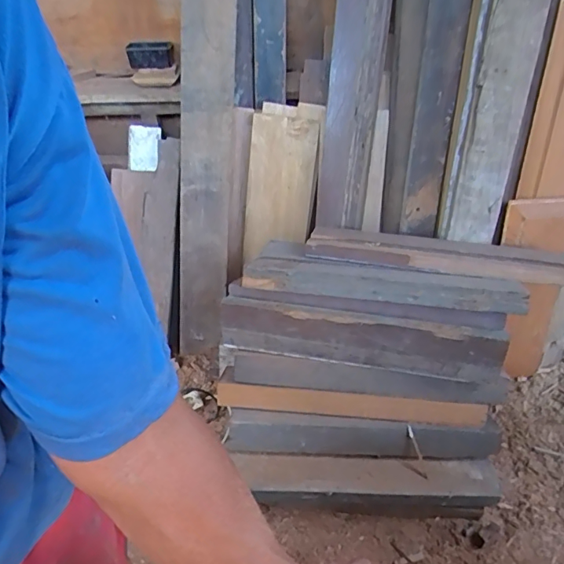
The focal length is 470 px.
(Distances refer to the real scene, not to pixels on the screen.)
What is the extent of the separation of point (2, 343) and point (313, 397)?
1.020 m

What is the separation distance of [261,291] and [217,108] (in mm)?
511

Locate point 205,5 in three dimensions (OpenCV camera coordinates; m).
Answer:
(-0.188, -0.677, 1.158)

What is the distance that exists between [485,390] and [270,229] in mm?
736

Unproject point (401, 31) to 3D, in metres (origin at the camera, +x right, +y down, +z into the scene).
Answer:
(0.273, -0.573, 1.078)

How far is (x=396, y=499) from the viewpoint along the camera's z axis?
1118mm

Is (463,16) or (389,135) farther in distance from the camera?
(389,135)

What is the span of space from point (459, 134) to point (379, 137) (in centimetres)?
21.3

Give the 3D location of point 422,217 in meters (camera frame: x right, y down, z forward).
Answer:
(0.392, -0.181, 1.321)

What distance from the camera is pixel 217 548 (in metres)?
0.330

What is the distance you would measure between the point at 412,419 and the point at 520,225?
605 millimetres

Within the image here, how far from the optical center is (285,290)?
1.142 meters

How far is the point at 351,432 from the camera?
118.7 cm

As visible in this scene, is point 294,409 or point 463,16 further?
point 294,409

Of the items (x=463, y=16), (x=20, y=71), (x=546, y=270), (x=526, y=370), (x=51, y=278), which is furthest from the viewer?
(x=526, y=370)

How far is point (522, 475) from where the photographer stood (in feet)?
4.240

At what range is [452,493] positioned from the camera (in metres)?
1.112

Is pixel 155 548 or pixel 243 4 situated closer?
pixel 155 548

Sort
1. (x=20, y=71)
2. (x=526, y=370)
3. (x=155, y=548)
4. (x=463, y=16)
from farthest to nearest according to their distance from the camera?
(x=526, y=370), (x=463, y=16), (x=155, y=548), (x=20, y=71)

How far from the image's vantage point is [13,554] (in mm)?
475

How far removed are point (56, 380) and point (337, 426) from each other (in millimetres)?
1021

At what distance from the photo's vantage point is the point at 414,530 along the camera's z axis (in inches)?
45.91

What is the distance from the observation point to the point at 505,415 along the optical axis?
4.667ft
